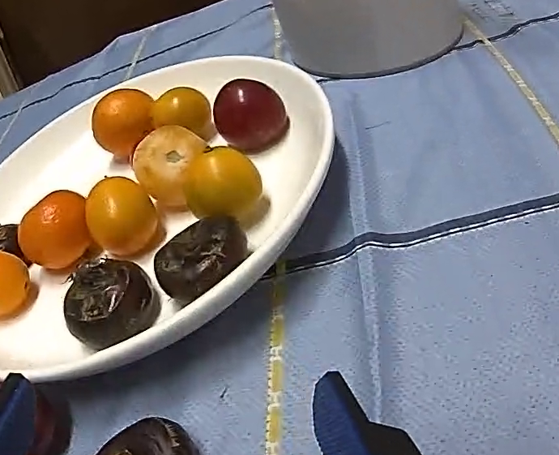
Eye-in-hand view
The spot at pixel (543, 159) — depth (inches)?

8.8 inches

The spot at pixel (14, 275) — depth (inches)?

9.3 inches

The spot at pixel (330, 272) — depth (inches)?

8.5 inches

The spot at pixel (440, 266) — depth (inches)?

7.9 inches

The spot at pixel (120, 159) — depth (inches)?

13.0 inches

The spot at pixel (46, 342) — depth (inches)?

8.8 inches

